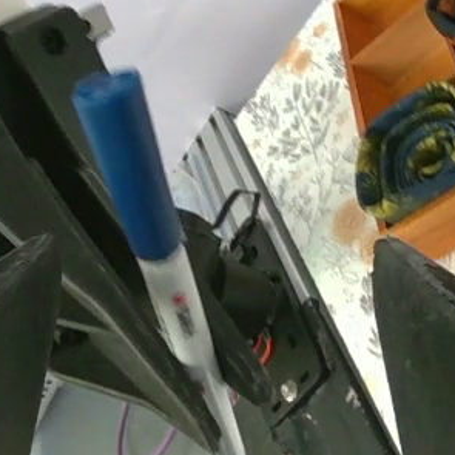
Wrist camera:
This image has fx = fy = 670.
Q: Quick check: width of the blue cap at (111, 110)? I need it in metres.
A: About 0.01 m
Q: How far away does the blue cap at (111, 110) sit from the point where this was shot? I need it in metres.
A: About 0.11 m
